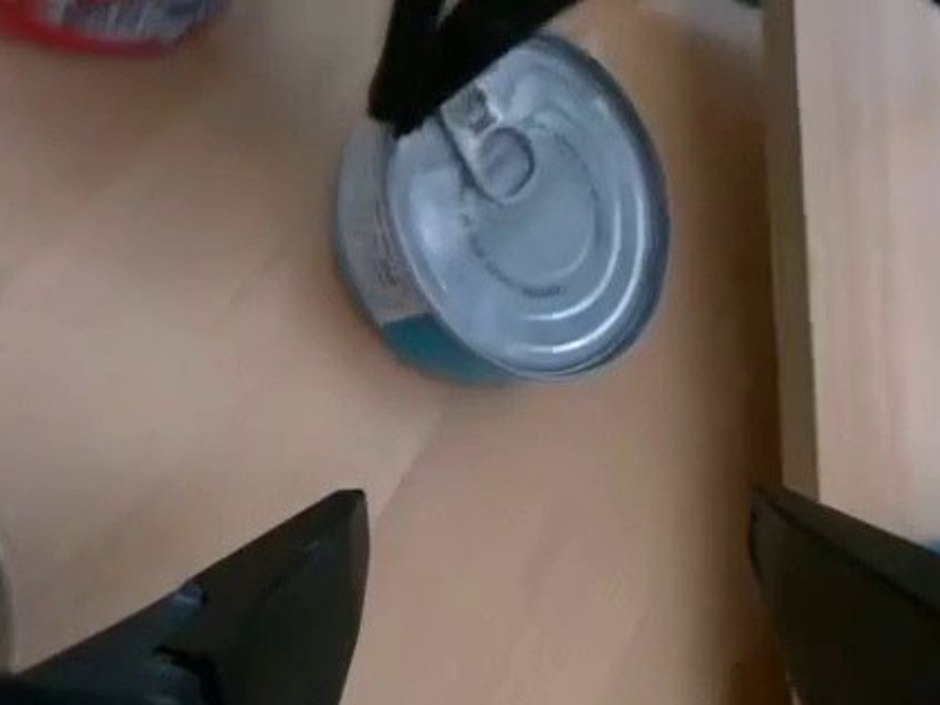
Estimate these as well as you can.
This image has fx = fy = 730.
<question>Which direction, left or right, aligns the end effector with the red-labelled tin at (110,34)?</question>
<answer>left</answer>
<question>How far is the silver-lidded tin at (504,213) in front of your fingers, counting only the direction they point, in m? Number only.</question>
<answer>0.078</answer>
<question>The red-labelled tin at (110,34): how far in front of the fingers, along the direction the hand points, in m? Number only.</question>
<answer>0.068</answer>
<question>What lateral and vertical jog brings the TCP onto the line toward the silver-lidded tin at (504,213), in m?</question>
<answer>0.004 left, 0.037 up</answer>
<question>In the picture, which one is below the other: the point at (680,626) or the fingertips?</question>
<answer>the point at (680,626)</answer>
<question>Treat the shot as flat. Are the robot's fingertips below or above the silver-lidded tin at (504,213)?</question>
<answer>below</answer>
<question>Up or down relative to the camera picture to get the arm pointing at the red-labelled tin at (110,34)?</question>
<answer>up</answer>
